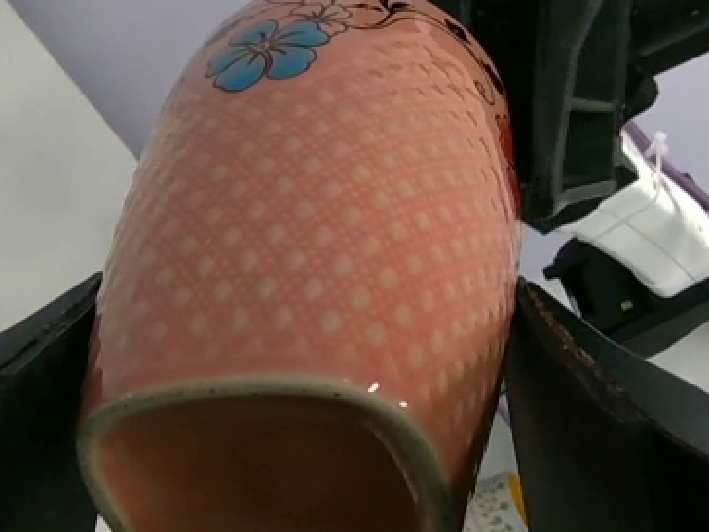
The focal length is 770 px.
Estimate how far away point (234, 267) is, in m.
0.100
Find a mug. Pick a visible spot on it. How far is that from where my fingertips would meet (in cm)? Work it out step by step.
Where the fingertips would meet: at (319, 292), depth ≈ 14.9 cm
Mug: at (306, 295), depth ≈ 9.7 cm
Forward = object depth - fingertip depth = 9.7 - 14.9 = -5.2 cm
Right of the fingertips ≈ 0.0 cm
Down from the fingertips ≈ -0.6 cm
Total distance = sqrt(forward^2 + right^2 + down^2) = sqrt((-5.2)^2 + 0.0^2 + (-0.6)^2) = 5.2 cm
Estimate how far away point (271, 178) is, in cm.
11.1
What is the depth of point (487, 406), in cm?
11.3
